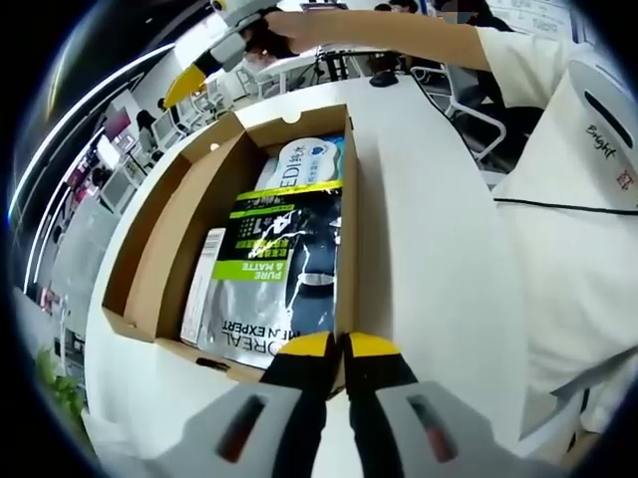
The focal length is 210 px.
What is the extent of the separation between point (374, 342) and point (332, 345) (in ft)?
0.070

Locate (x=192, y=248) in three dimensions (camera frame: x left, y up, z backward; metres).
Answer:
(0.141, -0.006, -0.174)

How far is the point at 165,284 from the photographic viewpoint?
0.139 metres

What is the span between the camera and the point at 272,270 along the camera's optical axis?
0.155 meters

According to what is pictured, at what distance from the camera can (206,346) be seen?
0.433ft

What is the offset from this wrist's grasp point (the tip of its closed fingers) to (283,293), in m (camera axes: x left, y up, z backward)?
(0.034, 0.014, -0.020)

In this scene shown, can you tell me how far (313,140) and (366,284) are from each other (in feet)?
0.593

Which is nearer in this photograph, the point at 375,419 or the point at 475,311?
the point at 375,419

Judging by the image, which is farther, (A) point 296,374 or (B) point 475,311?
(B) point 475,311

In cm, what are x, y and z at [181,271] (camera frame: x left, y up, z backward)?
(14.3, -2.7, -15.8)

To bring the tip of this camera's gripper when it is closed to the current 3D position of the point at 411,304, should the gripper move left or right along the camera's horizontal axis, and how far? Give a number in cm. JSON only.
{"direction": "right", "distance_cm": 7.4}

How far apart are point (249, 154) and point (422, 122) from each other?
317 millimetres

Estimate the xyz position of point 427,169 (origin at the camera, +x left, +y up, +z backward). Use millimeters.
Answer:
(-131, 103, -264)

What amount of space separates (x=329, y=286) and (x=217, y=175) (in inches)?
7.39

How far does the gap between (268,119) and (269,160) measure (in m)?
0.312

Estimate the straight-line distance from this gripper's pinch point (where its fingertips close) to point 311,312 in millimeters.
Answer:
17

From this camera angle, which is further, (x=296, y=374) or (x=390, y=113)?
(x=390, y=113)

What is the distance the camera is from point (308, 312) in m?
0.135

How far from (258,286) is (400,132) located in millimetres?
336

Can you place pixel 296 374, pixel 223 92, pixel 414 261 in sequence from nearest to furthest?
pixel 296 374 < pixel 414 261 < pixel 223 92

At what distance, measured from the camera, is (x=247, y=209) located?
194 mm

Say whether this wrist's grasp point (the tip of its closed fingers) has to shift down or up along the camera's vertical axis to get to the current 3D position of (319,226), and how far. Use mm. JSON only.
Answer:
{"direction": "up", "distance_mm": 63}

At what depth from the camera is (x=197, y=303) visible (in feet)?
0.493

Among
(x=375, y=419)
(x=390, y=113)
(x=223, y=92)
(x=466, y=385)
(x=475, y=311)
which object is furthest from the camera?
(x=223, y=92)

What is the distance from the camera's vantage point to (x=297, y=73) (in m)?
2.010

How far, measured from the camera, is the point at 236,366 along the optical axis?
0.110m

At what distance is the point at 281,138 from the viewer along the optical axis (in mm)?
269
